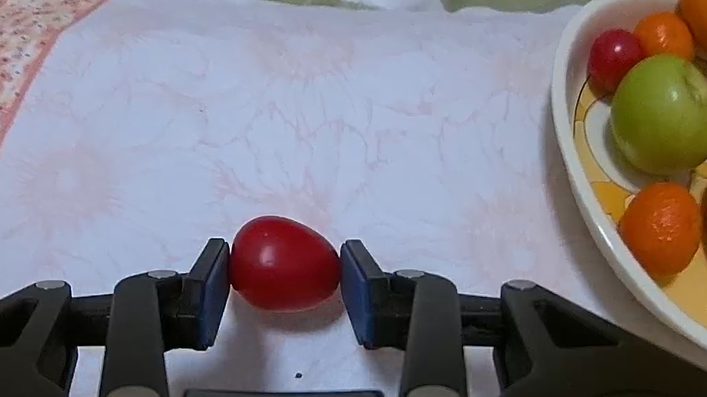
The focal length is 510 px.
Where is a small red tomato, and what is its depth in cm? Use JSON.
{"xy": [285, 262], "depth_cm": 13.5}
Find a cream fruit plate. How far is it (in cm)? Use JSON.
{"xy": [566, 93], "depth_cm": 18.7}
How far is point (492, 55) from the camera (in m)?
0.241
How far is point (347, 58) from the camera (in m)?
0.247
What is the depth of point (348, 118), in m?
0.224
